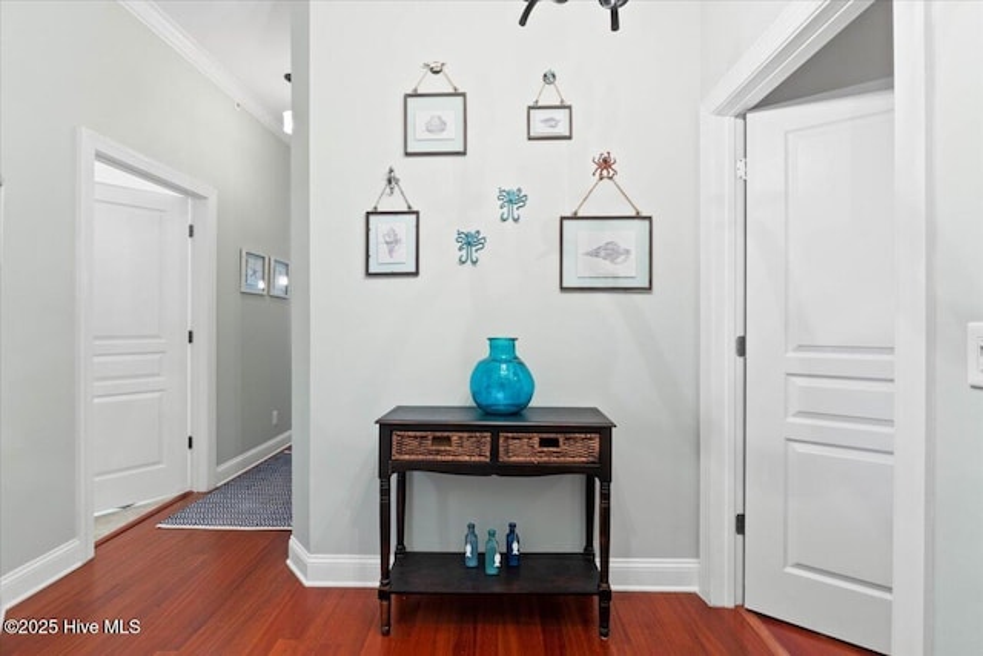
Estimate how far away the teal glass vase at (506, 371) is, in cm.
206.8
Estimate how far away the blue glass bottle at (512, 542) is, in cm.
215.8
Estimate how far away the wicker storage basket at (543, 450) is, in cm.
193.8
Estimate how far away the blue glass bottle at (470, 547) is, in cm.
214.5
